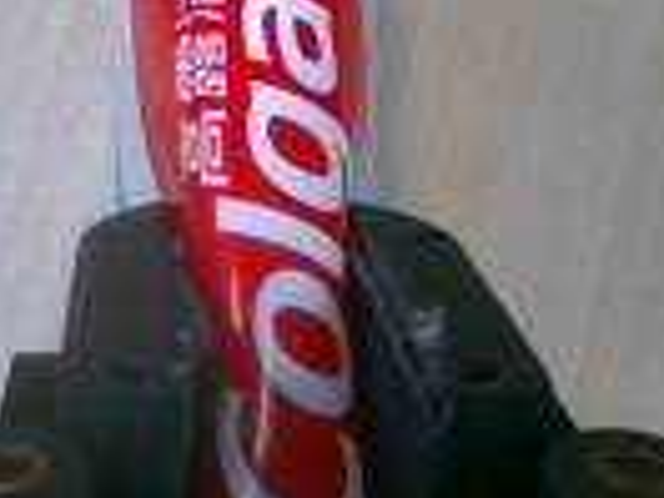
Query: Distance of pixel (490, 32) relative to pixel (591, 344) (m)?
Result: Around 0.050 m.
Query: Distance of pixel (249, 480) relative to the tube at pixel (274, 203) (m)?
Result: Around 0.025 m.
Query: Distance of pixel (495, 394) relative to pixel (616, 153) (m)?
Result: Around 0.103 m.
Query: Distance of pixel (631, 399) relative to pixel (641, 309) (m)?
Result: Around 0.013 m.
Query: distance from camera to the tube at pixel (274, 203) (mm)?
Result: 99 mm, roughly.
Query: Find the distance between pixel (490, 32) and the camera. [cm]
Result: It's about 17.5 cm away.
